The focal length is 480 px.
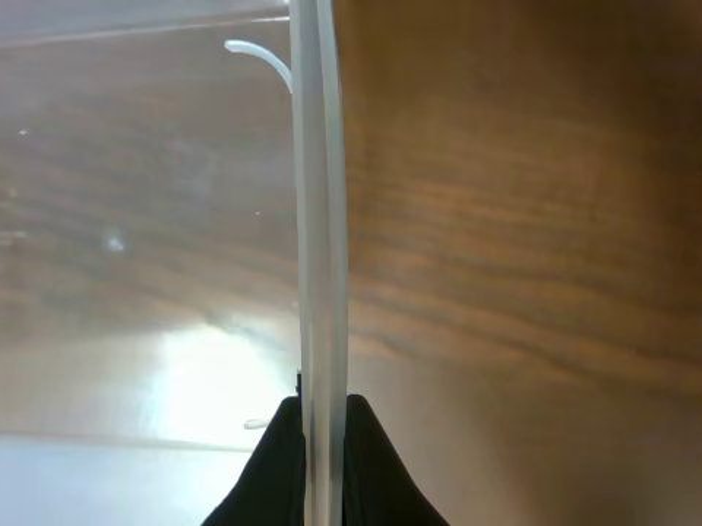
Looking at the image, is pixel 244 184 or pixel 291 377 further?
pixel 291 377

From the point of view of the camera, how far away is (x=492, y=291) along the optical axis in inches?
9.50

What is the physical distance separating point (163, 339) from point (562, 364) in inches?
8.08

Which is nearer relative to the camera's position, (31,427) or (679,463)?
(31,427)

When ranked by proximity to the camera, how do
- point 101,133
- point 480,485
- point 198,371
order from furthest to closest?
1. point 480,485
2. point 198,371
3. point 101,133

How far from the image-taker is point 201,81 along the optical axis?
0.688 ft

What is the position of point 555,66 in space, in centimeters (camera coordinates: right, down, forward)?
(9.2, -8.9, 22.0)

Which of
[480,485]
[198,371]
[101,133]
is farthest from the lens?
[480,485]

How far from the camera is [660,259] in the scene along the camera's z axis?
24.4cm

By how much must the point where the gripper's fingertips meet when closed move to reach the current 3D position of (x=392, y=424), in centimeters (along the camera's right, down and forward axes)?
(2.9, 5.1, 15.9)

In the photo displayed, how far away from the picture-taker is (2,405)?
236 mm

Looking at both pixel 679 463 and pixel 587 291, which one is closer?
pixel 587 291

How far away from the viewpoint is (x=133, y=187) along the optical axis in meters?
0.217

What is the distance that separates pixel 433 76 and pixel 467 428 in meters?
0.179

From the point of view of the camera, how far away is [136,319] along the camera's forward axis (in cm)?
23.1

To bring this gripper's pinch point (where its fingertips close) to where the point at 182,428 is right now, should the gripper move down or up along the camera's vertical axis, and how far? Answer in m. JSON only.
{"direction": "down", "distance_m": 0.054}

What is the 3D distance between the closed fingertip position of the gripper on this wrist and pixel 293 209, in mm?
146

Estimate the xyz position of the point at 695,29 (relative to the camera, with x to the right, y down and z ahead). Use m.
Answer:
(0.153, -0.104, 0.221)

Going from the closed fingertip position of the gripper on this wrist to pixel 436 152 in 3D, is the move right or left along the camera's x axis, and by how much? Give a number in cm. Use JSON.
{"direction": "right", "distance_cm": 4.7}

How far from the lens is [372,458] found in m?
0.070

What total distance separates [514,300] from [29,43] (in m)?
0.257

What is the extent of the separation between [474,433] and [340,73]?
7.68 inches

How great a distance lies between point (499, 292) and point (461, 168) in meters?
0.065

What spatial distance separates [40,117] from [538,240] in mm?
243

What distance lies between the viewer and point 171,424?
0.245 metres

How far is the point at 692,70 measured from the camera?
0.738 ft

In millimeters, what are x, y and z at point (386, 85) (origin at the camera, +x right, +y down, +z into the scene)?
(16, -81, 216)
